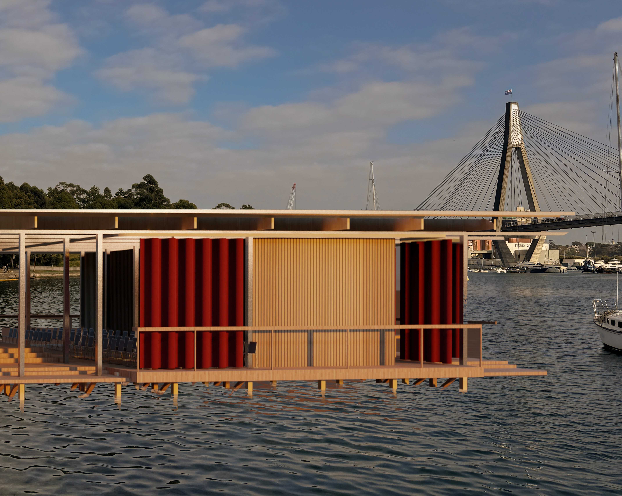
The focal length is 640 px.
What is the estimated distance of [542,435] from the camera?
16188mm

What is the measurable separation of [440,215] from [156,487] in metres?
7.62

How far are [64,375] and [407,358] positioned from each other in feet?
23.1

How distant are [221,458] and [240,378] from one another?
2.12m

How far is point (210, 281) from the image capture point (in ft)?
42.0

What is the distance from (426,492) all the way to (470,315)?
41678mm

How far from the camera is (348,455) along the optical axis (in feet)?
44.7

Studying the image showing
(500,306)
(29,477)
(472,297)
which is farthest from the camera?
(472,297)

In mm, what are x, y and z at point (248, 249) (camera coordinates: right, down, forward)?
(-1277, 24, 13008)

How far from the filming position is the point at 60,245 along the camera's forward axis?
51.5 feet

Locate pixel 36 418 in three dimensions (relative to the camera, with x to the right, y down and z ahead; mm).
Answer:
(-7023, 4374, 16391)

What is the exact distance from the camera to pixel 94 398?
18688 mm

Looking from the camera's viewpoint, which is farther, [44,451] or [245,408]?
[245,408]

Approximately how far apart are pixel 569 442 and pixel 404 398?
5.31 meters

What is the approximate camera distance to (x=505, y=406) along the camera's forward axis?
19.4 meters

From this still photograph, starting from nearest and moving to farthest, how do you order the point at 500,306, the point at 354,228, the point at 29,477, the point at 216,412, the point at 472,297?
the point at 29,477
the point at 354,228
the point at 216,412
the point at 500,306
the point at 472,297

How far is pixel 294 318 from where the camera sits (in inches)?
523

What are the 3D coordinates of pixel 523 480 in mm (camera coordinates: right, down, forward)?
(4203, 4599, 12695)

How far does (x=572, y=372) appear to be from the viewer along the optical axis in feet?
88.4

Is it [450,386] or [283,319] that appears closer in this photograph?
[283,319]

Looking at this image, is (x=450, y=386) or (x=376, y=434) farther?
(x=450, y=386)

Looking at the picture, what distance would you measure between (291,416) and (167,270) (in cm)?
624

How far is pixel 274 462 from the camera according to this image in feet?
43.1
